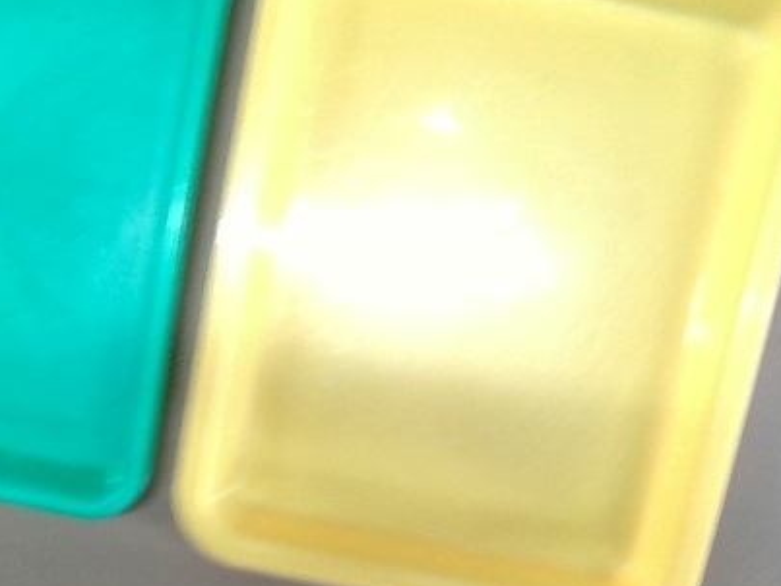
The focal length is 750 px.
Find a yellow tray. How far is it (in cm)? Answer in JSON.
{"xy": [522, 152], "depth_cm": 37.6}
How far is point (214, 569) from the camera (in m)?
0.406
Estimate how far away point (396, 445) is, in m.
0.394
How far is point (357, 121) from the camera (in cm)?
37.6
